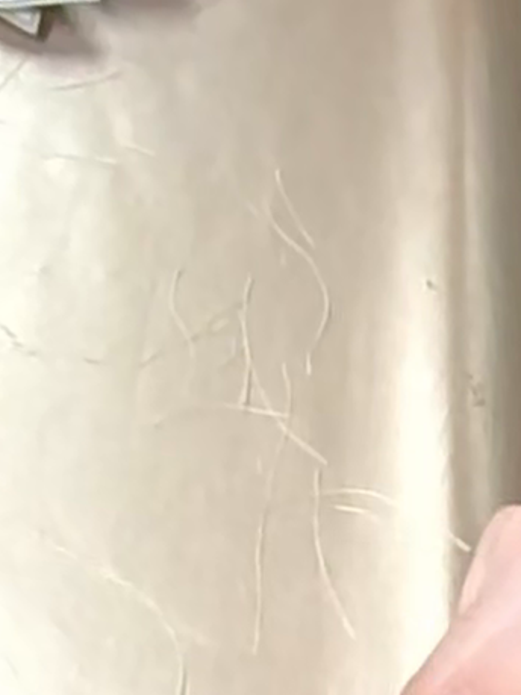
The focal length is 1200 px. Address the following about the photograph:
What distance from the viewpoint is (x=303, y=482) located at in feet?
1.24

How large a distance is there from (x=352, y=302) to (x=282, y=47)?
4.96 inches

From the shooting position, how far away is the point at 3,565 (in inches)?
13.83

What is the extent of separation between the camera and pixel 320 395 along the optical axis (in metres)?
0.40

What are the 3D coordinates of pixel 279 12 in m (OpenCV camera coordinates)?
(0.008, -0.138, 0.488)

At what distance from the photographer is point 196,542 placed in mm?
365

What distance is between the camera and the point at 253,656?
0.35m

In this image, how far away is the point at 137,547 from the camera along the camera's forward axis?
36.2 cm

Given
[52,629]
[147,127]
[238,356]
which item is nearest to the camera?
[52,629]

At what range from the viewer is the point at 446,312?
0.41 metres

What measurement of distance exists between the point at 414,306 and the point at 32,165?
14.6 centimetres

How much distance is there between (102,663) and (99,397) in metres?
0.09

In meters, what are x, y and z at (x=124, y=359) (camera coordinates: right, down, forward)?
(-0.045, 0.004, 0.393)

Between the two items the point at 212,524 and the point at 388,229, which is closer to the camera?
the point at 212,524

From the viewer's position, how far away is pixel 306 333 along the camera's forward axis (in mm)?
406

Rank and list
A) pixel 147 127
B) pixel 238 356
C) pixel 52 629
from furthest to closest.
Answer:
pixel 147 127, pixel 238 356, pixel 52 629

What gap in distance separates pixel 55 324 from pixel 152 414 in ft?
0.15

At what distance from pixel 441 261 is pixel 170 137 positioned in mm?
111

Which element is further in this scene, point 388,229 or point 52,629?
point 388,229

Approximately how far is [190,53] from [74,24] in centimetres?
4.7

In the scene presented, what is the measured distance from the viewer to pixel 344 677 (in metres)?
0.35

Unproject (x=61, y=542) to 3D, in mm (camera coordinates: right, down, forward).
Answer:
(-59, 58, 358)
